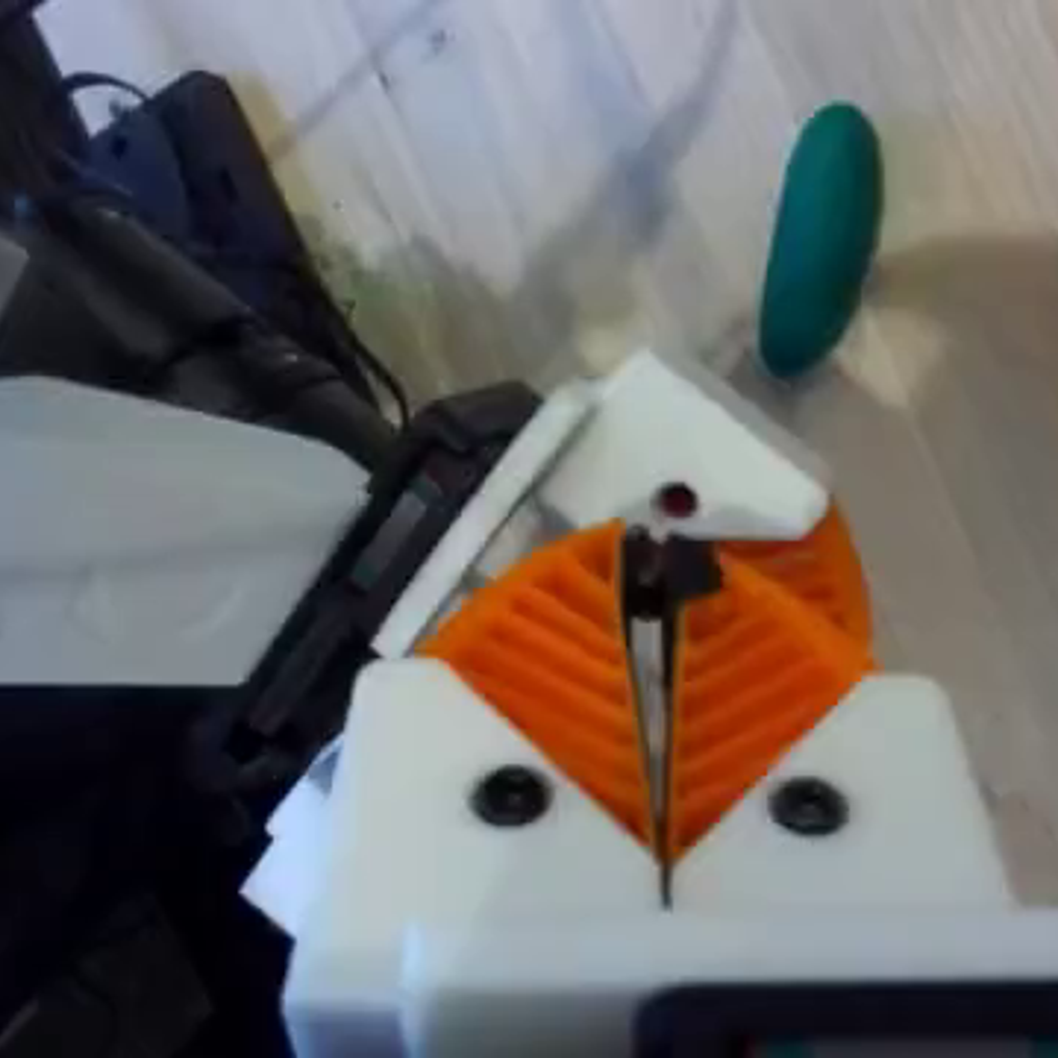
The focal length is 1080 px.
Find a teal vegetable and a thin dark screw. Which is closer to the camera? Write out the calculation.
Teal vegetable: pixel (818, 239), depth ≈ 35.1 cm
Thin dark screw: pixel (650, 568), depth ≈ 18.5 cm
Depths: 18.5 < 35.1
Answer: thin dark screw
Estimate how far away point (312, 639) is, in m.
0.237
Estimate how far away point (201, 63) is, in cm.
43.0
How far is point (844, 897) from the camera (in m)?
0.121
